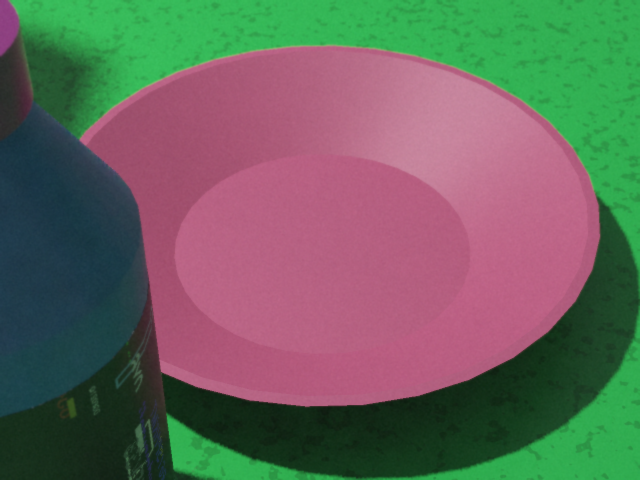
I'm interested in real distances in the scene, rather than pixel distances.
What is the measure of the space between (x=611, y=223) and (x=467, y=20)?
0.113m

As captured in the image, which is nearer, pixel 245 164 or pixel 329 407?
pixel 329 407

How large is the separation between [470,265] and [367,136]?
59 millimetres

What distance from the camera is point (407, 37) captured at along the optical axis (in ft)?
1.379

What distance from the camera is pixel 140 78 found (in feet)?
1.318

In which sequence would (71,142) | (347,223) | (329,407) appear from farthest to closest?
(347,223), (329,407), (71,142)

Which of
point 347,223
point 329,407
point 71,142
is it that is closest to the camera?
point 71,142

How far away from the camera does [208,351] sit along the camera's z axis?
0.965 feet

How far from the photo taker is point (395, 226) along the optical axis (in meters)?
0.341

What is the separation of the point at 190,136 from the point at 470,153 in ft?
0.269

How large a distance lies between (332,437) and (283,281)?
51 mm

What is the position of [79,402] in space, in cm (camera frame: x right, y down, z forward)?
(-4.0, 2.7, 20.1)

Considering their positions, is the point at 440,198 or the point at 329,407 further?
the point at 440,198

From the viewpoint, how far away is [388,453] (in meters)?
0.287

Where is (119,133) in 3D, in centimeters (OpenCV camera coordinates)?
(-5.7, -3.0, 34.8)

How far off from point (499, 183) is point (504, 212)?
11mm

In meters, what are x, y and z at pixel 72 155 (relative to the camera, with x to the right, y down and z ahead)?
(-0.040, -0.014, 0.196)

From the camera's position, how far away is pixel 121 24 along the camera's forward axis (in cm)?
42.7

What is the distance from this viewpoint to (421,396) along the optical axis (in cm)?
30.0

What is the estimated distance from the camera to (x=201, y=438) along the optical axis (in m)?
0.290

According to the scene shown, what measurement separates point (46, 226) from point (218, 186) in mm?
168

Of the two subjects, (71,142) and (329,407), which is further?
(329,407)

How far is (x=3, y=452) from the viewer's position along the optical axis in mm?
199
